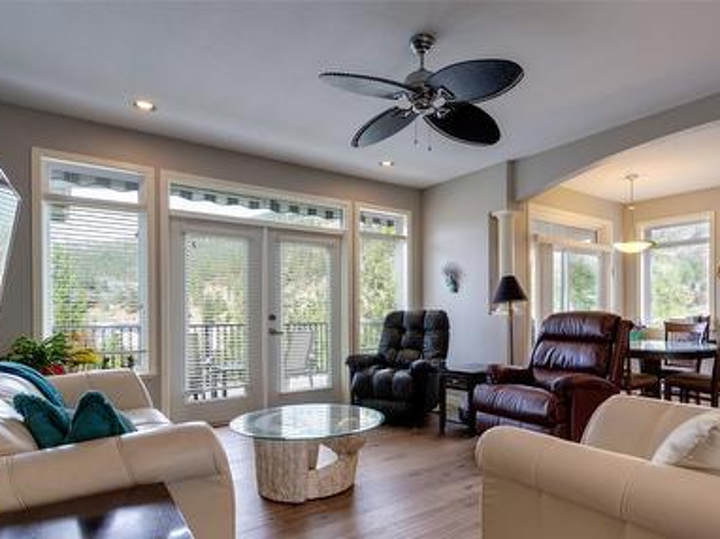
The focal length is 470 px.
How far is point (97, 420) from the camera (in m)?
1.62
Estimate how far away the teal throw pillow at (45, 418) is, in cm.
161.1
